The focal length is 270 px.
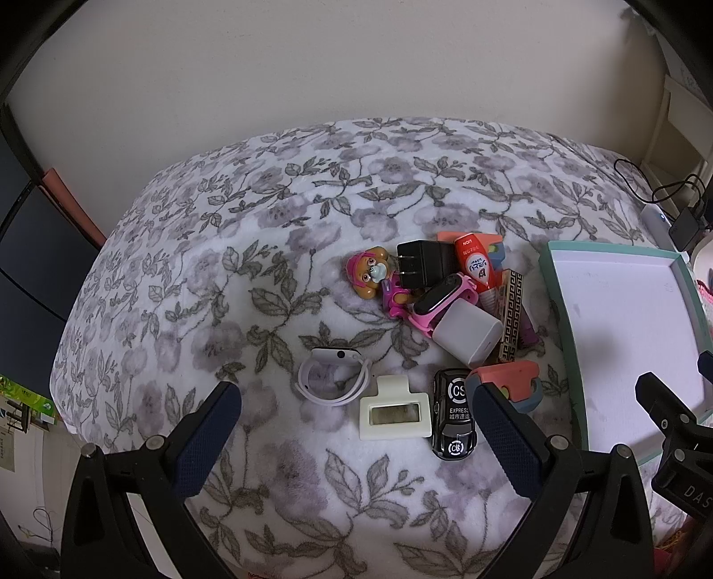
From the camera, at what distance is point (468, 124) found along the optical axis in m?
0.38

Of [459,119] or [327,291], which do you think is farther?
[459,119]

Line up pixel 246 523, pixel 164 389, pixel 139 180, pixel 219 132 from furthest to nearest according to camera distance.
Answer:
pixel 139 180 → pixel 219 132 → pixel 164 389 → pixel 246 523

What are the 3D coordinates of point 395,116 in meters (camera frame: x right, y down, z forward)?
(0.079, -0.368, 0.434)

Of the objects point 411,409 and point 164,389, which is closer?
point 411,409

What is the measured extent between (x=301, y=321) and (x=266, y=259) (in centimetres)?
9.9

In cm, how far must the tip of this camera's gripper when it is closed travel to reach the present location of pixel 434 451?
10.2

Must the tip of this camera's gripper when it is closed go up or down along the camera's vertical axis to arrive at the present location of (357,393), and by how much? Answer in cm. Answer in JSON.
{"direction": "down", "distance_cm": 3.1}

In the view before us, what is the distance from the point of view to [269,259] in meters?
0.30

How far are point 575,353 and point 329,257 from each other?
9.99 inches

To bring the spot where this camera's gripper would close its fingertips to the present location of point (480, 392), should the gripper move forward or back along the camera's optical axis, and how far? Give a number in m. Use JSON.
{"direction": "back", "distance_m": 0.030}

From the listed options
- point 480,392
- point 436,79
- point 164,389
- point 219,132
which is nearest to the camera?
point 480,392

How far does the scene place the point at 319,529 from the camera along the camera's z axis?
0.16 metres

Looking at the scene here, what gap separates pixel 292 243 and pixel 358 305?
11.9cm

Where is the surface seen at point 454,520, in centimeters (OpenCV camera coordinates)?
(7.6, 16.3, 15.1)

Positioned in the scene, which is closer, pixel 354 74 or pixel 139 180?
pixel 354 74

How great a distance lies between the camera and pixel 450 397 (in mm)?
178

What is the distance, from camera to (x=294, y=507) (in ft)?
0.57

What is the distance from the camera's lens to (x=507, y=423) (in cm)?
7.6

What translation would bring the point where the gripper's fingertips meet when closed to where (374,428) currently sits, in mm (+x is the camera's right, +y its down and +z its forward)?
(14, 48, 43)

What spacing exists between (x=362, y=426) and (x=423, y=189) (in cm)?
26.8

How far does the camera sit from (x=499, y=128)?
37.0 cm

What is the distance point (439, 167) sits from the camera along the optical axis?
332 millimetres

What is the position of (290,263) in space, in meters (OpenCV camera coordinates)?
(-0.072, -0.047, 0.295)

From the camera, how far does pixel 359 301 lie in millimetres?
256

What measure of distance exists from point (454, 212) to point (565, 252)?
13.6 cm

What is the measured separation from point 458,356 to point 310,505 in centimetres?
16.6
